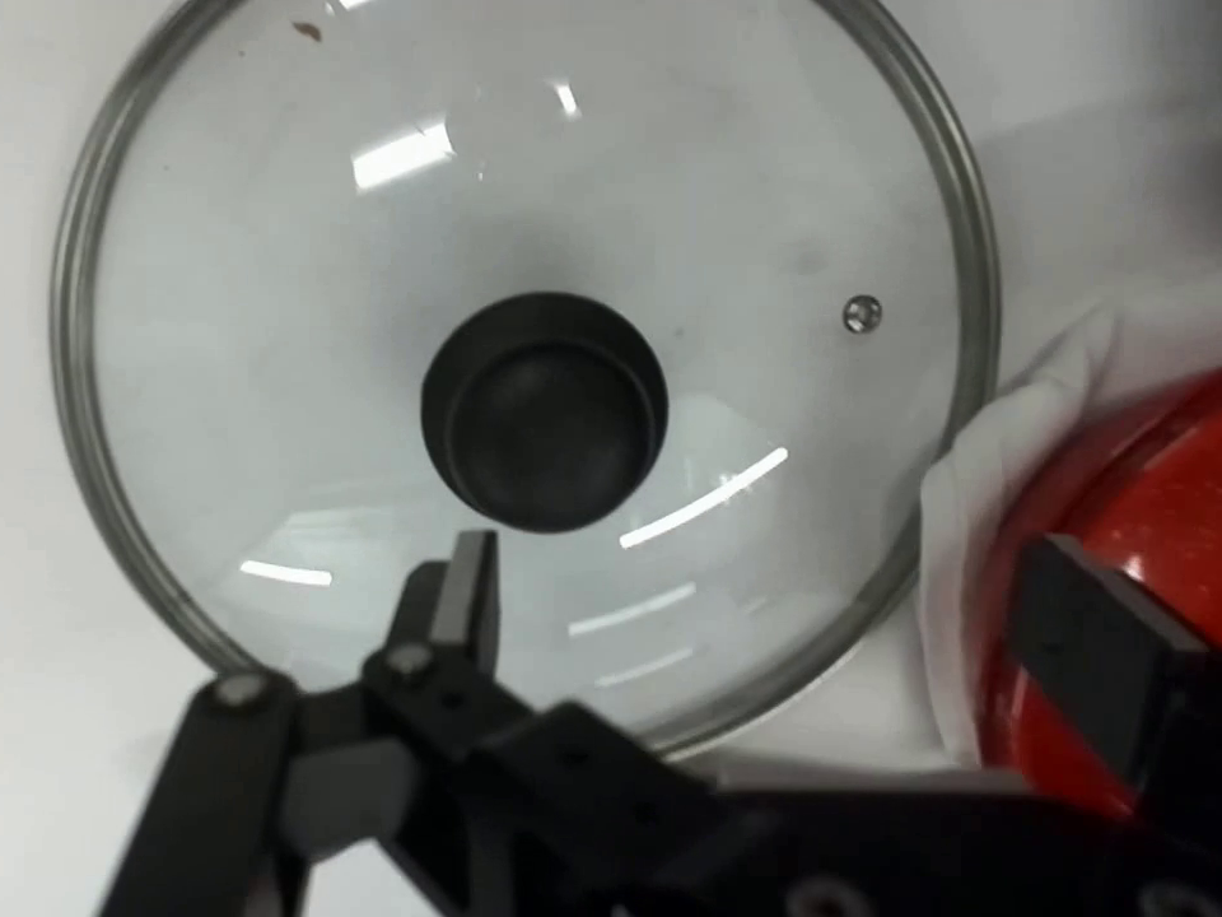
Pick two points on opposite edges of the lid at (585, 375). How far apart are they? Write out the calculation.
Actual size ≈ 25.3 cm
Edge pixels: (56, 375), (992, 375)
Apparent size = 992 - 56 = 936 px
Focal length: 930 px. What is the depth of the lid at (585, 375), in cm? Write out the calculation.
Depth = focal length × actual size / apparent size = 930 × 25.3 / 936 = 25.1 cm
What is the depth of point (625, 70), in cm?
23.3
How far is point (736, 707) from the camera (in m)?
0.294
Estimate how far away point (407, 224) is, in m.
0.242
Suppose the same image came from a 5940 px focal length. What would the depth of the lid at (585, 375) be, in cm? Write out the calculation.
Depth = focal length × actual size / apparent size = 5940 × 25.3 / 936 = 160.6 cm
